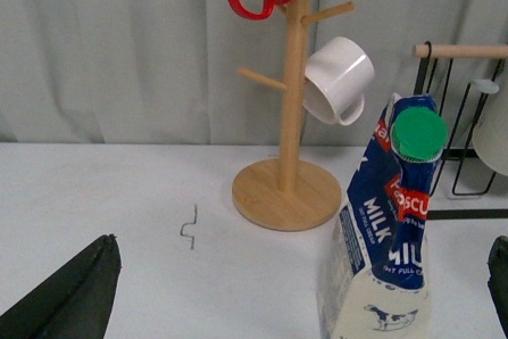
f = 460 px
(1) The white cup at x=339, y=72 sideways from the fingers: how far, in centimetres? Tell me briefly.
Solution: Should be 7.7 cm to the right.
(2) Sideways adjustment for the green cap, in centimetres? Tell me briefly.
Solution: For the green cap: 8.6 cm to the right.
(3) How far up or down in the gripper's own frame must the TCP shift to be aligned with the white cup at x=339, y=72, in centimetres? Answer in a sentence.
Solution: It's 9.6 cm down.
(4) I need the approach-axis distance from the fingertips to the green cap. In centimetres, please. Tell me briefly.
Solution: Roughly 15.2 cm ahead of the tips.
